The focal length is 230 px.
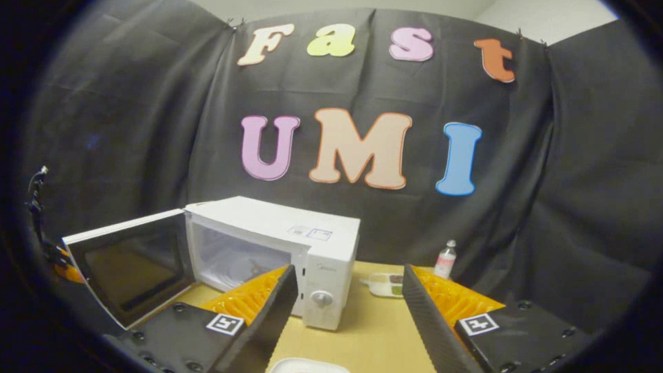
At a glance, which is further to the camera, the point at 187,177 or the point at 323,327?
the point at 187,177

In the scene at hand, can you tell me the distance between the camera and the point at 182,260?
0.43 m

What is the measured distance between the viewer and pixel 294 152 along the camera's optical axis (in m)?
0.86

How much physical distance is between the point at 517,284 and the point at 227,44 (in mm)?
2032

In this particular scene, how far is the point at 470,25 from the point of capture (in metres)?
0.61

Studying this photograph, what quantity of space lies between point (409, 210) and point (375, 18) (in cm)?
100.4

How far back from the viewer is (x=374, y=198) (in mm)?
822

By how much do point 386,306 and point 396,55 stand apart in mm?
1031

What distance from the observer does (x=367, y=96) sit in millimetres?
780

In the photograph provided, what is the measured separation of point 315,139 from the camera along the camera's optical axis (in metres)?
0.84

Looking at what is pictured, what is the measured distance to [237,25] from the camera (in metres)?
0.90

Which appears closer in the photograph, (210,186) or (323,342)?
(323,342)

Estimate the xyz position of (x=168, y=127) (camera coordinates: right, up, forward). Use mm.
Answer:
(-794, 302, 810)

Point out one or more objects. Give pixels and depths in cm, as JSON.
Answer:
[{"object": "flat container", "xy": [386, 284], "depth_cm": 64.8}, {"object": "white microwave", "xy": [298, 247], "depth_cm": 41.5}, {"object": "small bottle", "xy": [444, 260], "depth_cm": 65.7}]

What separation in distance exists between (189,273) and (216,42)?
1276mm

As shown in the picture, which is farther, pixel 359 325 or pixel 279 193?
pixel 279 193

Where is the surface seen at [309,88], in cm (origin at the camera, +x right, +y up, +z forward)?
(-9.9, 45.4, 82.7)

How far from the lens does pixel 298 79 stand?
2.732ft
